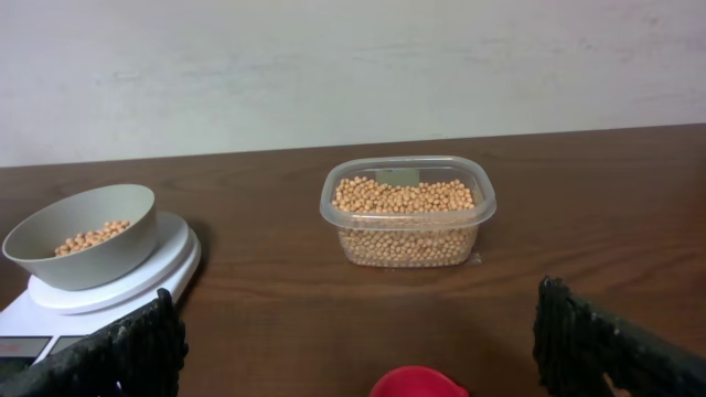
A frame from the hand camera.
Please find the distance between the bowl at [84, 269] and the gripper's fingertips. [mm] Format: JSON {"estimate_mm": 287}
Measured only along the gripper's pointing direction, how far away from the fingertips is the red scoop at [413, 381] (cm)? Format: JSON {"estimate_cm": 8.0}
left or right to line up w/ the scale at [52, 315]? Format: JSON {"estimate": "left"}
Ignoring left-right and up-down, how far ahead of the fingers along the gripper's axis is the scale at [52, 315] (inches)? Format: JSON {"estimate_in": 6.4}
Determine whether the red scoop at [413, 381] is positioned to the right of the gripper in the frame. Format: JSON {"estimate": true}
